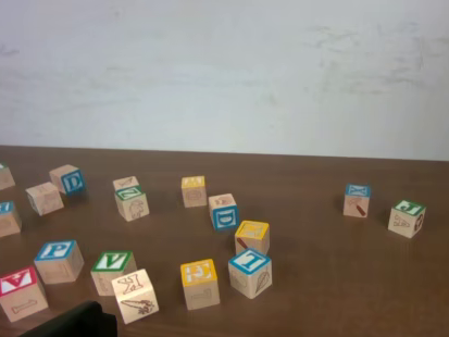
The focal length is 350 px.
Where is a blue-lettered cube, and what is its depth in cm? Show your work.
Pixel: (59, 261)
Opposite edges: (57, 241), (60, 281)
Size in pixels = √((60 - 57)² + (281 - 241)²) = 40 px
Actual size ≈ 4.1 cm
Distance from the camera = focal length · actual size / size in pixels = 350 · 4.1 / 40 = 35.9 cm
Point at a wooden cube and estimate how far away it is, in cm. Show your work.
Pixel: (21, 295)
Opposite edges: (12, 272), (28, 314)
Size in pixels = √((28 - 12)² + (314 - 272)²) = 45 px
Actual size ≈ 4.1 cm
Distance from the camera = focal length · actual size / size in pixels = 350 · 4.1 / 45 = 31.9 cm
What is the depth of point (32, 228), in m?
0.442
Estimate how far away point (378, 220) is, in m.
0.452
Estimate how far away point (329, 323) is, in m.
0.308
